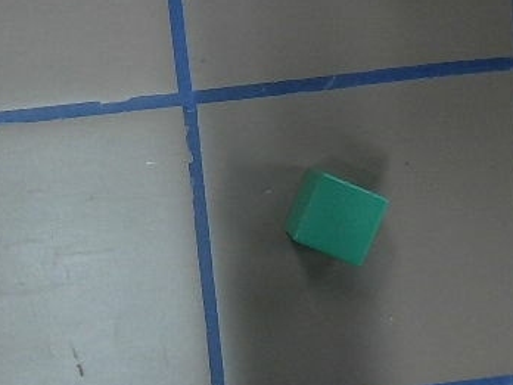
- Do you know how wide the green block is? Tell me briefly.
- Approximately 0.057 m.
